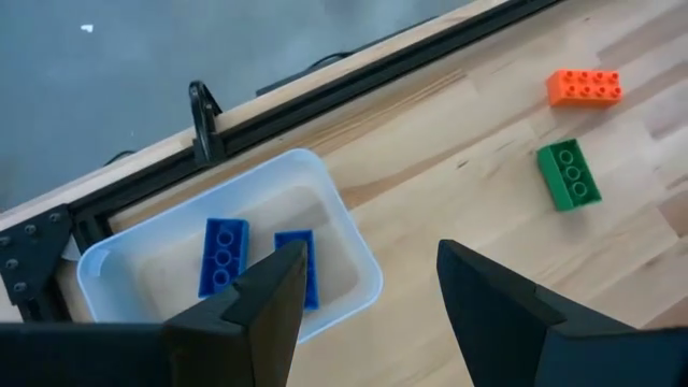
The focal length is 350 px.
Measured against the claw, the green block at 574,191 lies right.
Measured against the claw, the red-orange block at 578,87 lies right.
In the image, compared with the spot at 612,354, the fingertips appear higher.
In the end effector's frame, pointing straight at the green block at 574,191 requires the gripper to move down.
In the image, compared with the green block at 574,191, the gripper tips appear lower.
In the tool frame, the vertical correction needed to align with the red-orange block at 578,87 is 4.0 cm up.
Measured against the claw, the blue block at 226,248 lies left.
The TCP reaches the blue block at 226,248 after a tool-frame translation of 11.1 cm left, 8.5 cm down and 16.2 cm forward.
